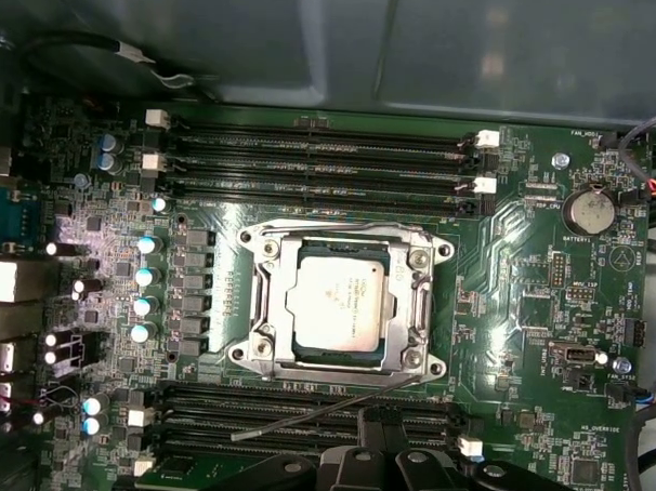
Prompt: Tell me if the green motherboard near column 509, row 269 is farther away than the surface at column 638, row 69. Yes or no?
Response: yes

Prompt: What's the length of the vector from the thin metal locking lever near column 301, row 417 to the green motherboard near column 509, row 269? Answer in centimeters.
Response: 12.0

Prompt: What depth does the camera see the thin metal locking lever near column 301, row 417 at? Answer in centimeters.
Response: 19.8

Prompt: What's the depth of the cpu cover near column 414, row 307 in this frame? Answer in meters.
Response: 0.194

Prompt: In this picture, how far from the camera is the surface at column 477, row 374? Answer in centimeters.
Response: 19.9

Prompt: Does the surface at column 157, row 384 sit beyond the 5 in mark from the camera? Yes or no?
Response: yes

